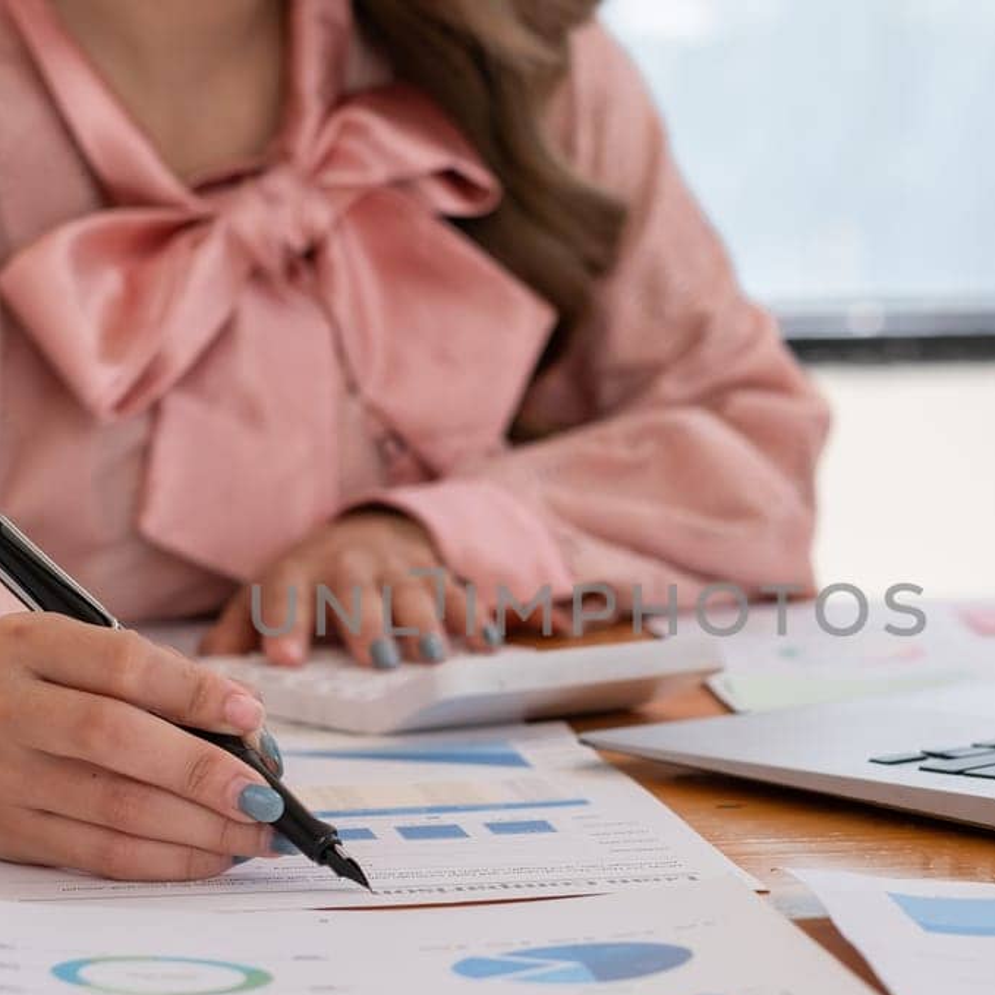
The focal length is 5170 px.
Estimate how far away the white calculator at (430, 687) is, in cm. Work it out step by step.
Opposite edges: (208, 667), (720, 646)
Real span ≈ 21.4 cm
Span in the image = sqrt((720 - 208)^2 + (667 - 646)^2) = 512 px
Depth = focal length * real span / span in the image = 5170 * 21.4 / 512 = 216.1 cm
